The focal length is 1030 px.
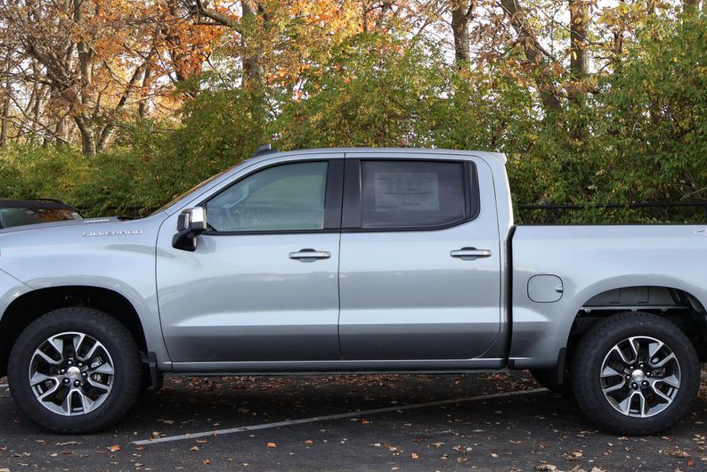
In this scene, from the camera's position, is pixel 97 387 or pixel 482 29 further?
pixel 482 29

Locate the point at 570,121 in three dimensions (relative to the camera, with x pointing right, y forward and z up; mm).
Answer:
(2411, 11402, 1272)

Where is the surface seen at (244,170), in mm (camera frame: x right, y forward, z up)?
(-786, 7415, 471)

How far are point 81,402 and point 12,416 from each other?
1.08 metres

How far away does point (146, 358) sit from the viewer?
7.38 meters

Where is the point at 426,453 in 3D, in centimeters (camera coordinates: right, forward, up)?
(49, 682, -146)

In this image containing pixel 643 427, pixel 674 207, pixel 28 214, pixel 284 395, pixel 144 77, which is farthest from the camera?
pixel 144 77

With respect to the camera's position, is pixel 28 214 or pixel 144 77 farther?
pixel 144 77

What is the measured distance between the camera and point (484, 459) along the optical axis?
668cm

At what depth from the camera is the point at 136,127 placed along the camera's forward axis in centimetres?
2046

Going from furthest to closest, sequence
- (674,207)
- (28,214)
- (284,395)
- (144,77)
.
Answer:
1. (144,77)
2. (28,214)
3. (674,207)
4. (284,395)

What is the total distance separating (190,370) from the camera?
24.0 ft

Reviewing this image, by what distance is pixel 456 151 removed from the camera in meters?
7.66

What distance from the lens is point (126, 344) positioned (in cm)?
724

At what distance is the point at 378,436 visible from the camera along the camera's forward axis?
7.33m

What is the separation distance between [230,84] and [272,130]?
3.32 meters

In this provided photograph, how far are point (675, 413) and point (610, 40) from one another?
11.5m

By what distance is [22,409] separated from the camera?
7.25 meters

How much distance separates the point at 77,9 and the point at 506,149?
2269cm

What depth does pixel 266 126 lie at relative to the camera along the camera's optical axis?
47.5 ft

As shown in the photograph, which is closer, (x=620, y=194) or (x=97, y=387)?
(x=97, y=387)

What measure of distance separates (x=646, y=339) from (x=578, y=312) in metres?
0.52

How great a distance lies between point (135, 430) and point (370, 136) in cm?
593
